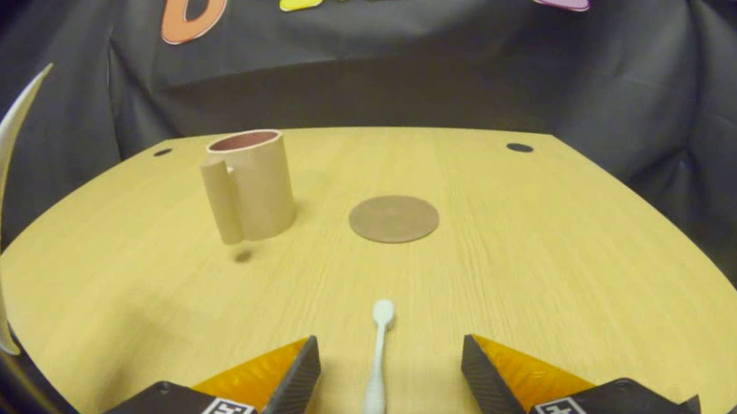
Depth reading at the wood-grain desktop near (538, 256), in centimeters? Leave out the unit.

22.9

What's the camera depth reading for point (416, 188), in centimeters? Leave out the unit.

37.3

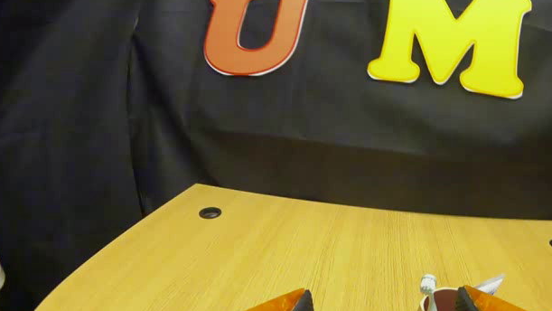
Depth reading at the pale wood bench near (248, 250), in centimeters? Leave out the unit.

49.0

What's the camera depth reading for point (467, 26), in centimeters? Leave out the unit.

44.9

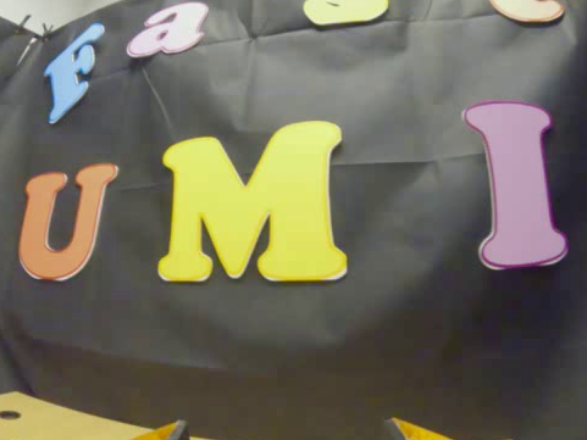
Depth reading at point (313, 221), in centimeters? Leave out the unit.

68.0

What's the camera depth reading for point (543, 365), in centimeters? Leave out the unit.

51.9

